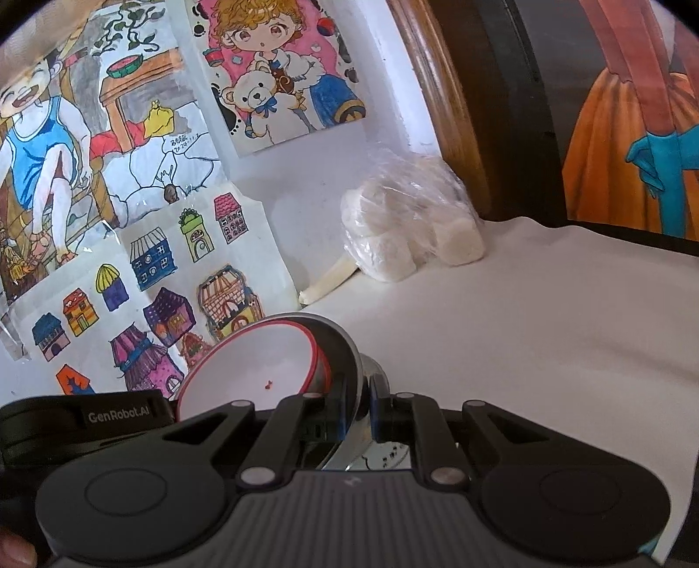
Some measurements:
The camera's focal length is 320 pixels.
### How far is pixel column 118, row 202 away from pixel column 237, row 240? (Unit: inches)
6.6 in

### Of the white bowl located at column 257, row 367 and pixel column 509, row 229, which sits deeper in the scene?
pixel column 509, row 229

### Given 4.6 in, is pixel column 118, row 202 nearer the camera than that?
no

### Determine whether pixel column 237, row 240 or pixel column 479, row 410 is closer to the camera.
pixel column 479, row 410

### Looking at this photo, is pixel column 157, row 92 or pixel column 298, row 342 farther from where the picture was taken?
pixel column 157, row 92

